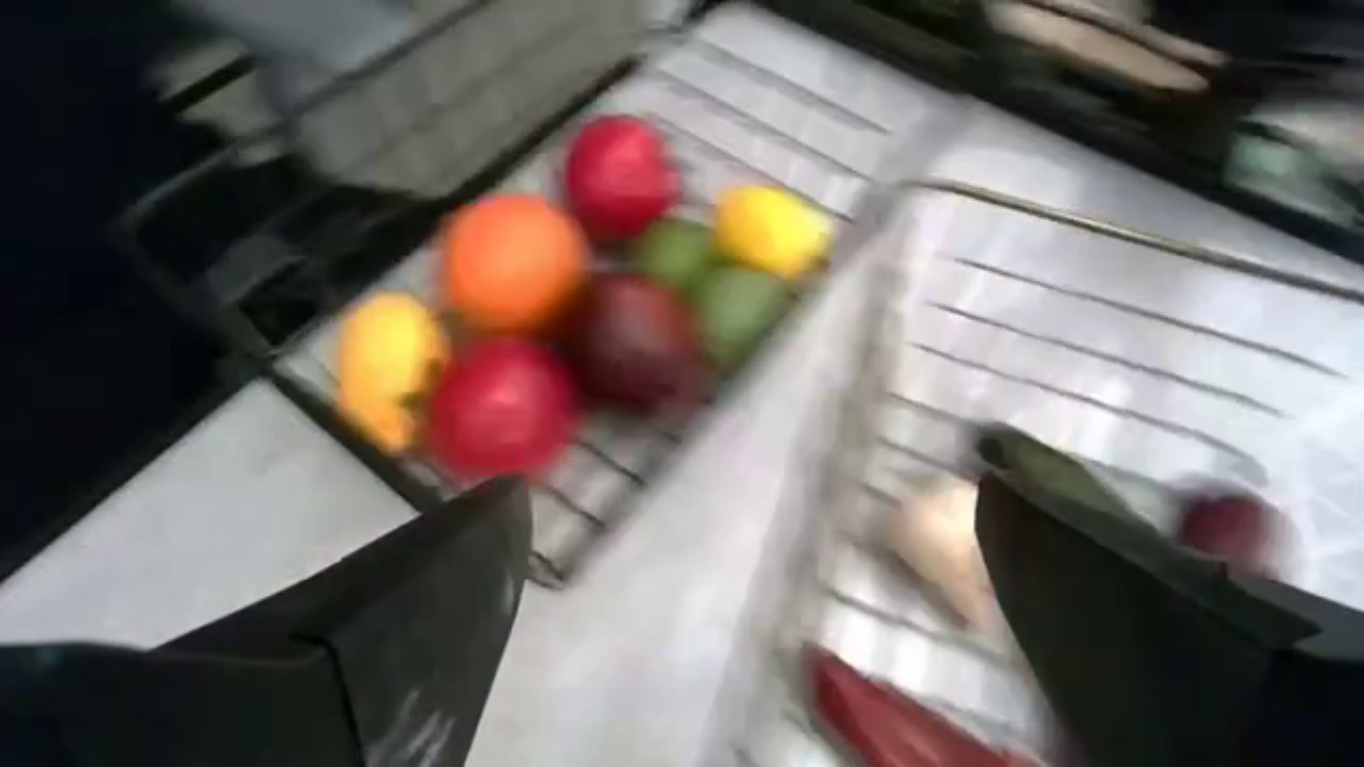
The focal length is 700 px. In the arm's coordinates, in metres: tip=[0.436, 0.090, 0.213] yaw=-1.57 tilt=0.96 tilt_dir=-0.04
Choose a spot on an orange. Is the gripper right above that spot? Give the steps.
Orange: at (514, 243)
Where the gripper would land: (683, 725)
Gap right in the image ≈ -0.087 m
Gap up in the image ≈ 0.196 m
Image right, in the arm's axes = (cos(yaw), sin(yaw)) = (cos(-1.57), sin(-1.57)) = (0.001, -1.000)
Image up, in the arm's axes = (-sin(yaw), cos(yaw)) = (1.000, 0.001)
Move = gap right × image right + gap up × image up = -0.087 × (0.001, -1.000) + 0.196 × (1.000, 0.001) = (0.196, 0.087) m
New position = tip + move = (0.436, 0.090) + (0.196, 0.087) = (0.632, 0.177) m
Length of the move = √(0.196² + 0.087²) = 0.214 m
Lined up (within 0.02 m)? 0.214 ≥ 0.02, so no
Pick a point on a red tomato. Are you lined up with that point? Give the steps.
Red tomato: at (504, 397)
Where the gripper would land: (683, 725)
Gap right in the image ≈ -0.081 m
Gap up in the image ≈ 0.116 m
Image right, in the arm's axes = (cos(yaw), sin(yaw)) = (cos(-1.57), sin(-1.57)) = (0.001, -1.000)
Image up, in the arm's axes = (-sin(yaw), cos(yaw)) = (1.000, 0.001)
Move = gap right × image right + gap up × image up = -0.081 × (0.001, -1.000) + 0.116 × (1.000, 0.001) = (0.116, 0.081) m
New position = tip + move = (0.436, 0.090) + (0.116, 0.081) = (0.552, 0.171) m
Length of the move = √(0.116² + 0.081²) = 0.141 m
Lined up (within 0.02 m)? 0.141 ≥ 0.02, so no
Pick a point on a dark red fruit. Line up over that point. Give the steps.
Dark red fruit: at (636, 358)
Where the gripper would land: (683, 725)
Gap right in the image ≈ -0.026 m
Gap up in the image ≈ 0.139 m
Image right, in the arm's axes = (cos(yaw), sin(yaw)) = (cos(-1.57), sin(-1.57)) = (0.001, -1.000)
Image up, in the arm's axes = (-sin(yaw), cos(yaw)) = (1.000, 0.001)
Move = gap right × image right + gap up × image up = -0.026 × (0.001, -1.000) + 0.139 × (1.000, 0.001) = (0.139, 0.026) m
New position = tip + move = (0.436, 0.090) + (0.139, 0.026) = (0.575, 0.116) m
Length of the move = √(0.139² + 0.026²) = 0.141 m
Lined up before moving (within 0.02 m)? 0.141 ≥ 0.02, so no
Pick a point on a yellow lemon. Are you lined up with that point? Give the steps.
Yellow lemon: at (770, 226)
Where the gripper would land: (683, 725)
Gap right in the image ≈ 0.040 m
Gap up in the image ≈ 0.232 m
Image right, in the arm's axes = (cos(yaw), sin(yaw)) = (cos(-1.57), sin(-1.57)) = (0.001, -1.000)
Image up, in the arm's axes = (-sin(yaw), cos(yaw)) = (1.000, 0.001)
Move = gap right × image right + gap up × image up = 0.040 × (0.001, -1.000) + 0.232 × (1.000, 0.001) = (0.232, -0.040) m
New position = tip + move = (0.436, 0.090) + (0.232, -0.040) = (0.668, 0.050) m
Length of the move = √(0.232² + (-0.040)²) = 0.235 m
Lined up (within 0.02 m)? 0.235 ≥ 0.02, so no
